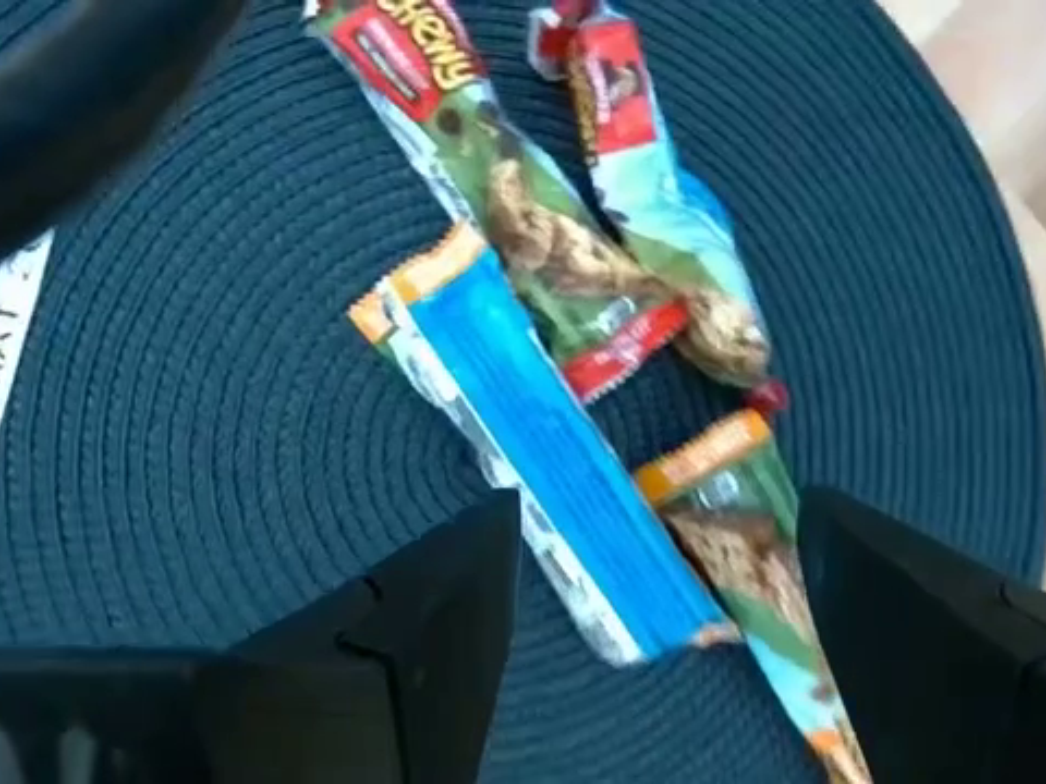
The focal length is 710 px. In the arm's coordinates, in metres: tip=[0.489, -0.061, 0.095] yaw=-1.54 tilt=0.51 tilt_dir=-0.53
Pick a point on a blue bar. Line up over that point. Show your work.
Blue bar: pixel (554, 467)
Where the gripper would land: (559, 496)
Error right in the picture ≈ -0.002 m
Error up in the picture ≈ 0.007 m
Picture right, in the arm's axes = (cos(yaw), sin(yaw)) = (cos(-1.54), sin(-1.54)) = (0.031, -1.000)
Picture up, in the arm's axes = (-sin(yaw), cos(yaw)) = (1.000, 0.031)
Move = error right × picture right + error up × picture up = -0.002 × (0.031, -1.000) + 0.007 × (1.000, 0.031) = (0.007, 0.002) m
New position = tip + move = (0.489, -0.061) + (0.007, 0.002) = (0.496, -0.059) m
Length of the move = √(0.007² + 0.002²) = 0.007 m
Lined up before moving (within 0.02 m)? 0.007 < 0.02, so yes
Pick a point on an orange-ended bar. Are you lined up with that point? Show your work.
Orange-ended bar: pixel (752, 571)
Where the gripper would land: (559, 496)
Error right in the picture ≈ 0.053 m
Error up in the picture ≈ -0.022 m
Picture right, in the arm's axes = (cos(yaw), sin(yaw)) = (cos(-1.54), sin(-1.54)) = (0.031, -1.000)
Picture up, in the arm's axes = (-sin(yaw), cos(yaw)) = (1.000, 0.031)
Move = error right × picture right + error up × picture up = 0.053 × (0.031, -1.000) + (-0.022) × (1.000, 0.031) = (-0.020, -0.054) m
New position = tip + move = (0.489, -0.061) + (-0.020, -0.054) = (0.469, -0.115) m
Length of the move = √((-0.020)² + (-0.054)²) = 0.058 m
Lined up (within 0.02 m)? 0.058 ≥ 0.02, so no
